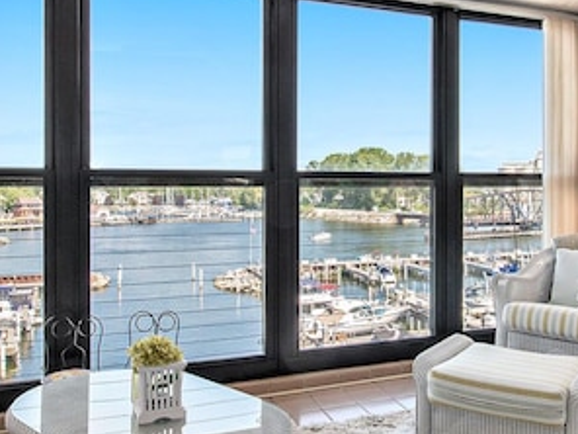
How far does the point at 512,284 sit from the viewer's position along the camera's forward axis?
3851mm

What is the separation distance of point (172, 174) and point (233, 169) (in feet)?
1.20

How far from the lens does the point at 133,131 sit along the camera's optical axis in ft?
12.8

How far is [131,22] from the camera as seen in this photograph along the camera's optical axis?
12.7 feet

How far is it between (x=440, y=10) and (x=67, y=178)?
267 centimetres

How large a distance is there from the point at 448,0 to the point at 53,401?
11.3 ft

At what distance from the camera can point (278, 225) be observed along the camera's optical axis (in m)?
4.15

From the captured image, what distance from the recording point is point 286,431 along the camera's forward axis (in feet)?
6.90

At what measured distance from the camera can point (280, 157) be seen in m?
4.13

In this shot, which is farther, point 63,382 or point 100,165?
point 100,165

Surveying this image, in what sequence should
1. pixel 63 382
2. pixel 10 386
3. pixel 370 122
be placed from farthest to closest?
pixel 370 122 > pixel 10 386 > pixel 63 382

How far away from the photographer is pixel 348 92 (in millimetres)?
4340

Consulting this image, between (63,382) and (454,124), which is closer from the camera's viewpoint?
(63,382)

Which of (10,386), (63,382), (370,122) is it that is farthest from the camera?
(370,122)

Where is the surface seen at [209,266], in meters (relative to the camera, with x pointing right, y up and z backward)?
(-0.47, -0.30, -4.08)

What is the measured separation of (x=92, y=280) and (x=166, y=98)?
1119mm

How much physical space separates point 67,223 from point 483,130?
2826 mm

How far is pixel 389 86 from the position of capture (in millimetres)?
4424

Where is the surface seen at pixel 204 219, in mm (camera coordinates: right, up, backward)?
(-498, -15, -4058)

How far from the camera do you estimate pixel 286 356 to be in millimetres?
4162

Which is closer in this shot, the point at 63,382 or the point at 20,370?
the point at 63,382

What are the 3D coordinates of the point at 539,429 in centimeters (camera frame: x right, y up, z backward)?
(104, -88, -264)

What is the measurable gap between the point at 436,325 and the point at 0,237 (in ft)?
9.09
